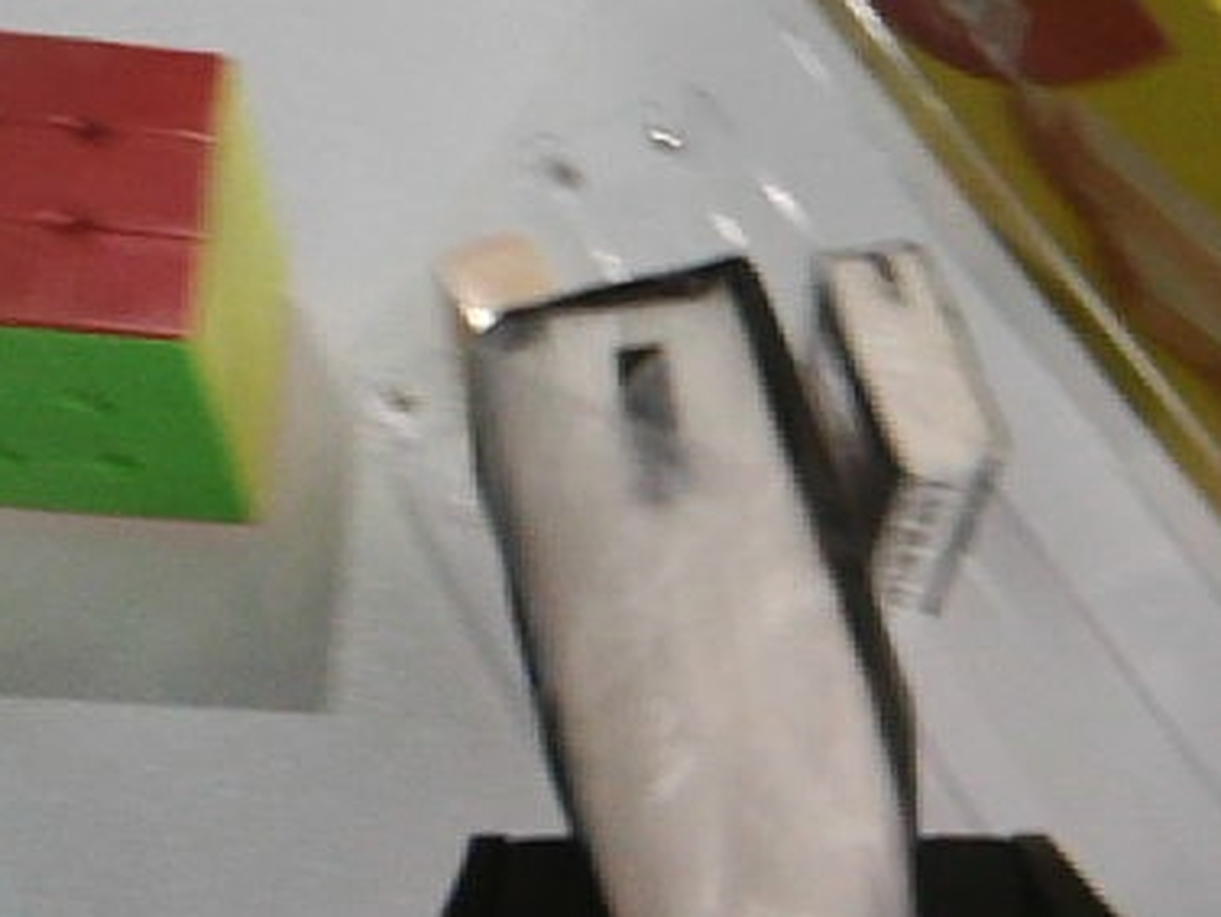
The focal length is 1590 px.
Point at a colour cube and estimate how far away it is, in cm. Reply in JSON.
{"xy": [40, 290], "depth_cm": 36.7}
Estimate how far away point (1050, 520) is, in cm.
48.1
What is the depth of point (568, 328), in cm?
10.2
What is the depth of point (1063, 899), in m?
0.104
